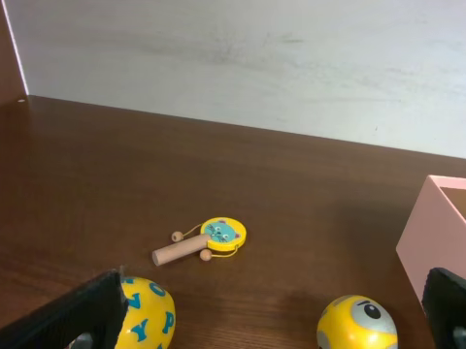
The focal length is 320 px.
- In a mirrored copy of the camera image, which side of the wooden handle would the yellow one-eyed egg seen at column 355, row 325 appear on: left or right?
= left
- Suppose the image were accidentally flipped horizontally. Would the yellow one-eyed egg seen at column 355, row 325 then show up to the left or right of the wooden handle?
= left
